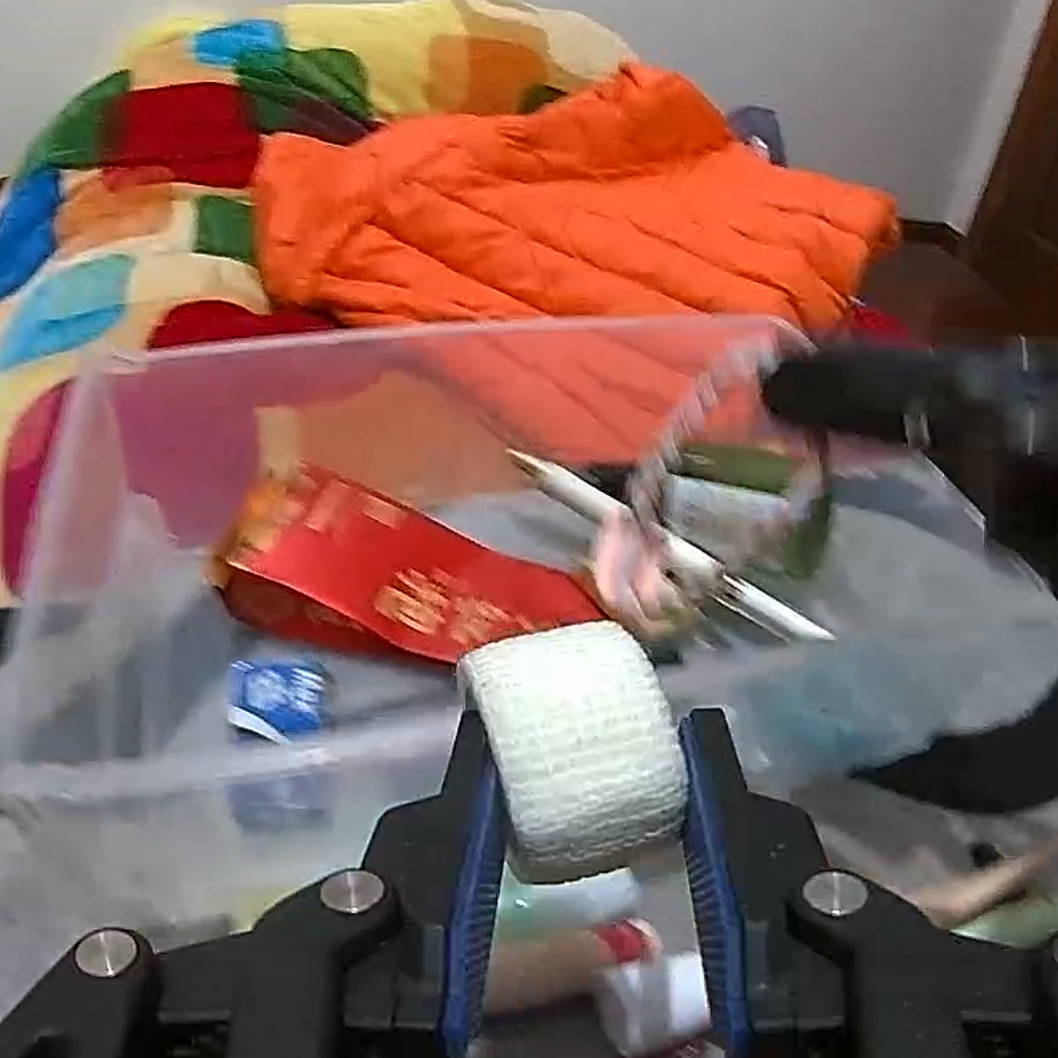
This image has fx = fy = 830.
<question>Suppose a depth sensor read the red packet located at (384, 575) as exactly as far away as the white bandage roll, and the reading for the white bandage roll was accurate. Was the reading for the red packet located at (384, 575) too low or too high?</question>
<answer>Too low.</answer>
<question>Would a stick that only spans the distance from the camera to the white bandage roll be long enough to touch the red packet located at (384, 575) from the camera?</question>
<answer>No.</answer>
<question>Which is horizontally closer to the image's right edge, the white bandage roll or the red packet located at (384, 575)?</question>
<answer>The white bandage roll.</answer>
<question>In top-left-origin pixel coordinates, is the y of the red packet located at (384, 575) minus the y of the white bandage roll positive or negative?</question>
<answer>Negative.</answer>
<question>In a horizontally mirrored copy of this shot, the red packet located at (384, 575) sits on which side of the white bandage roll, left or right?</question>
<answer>Right.</answer>
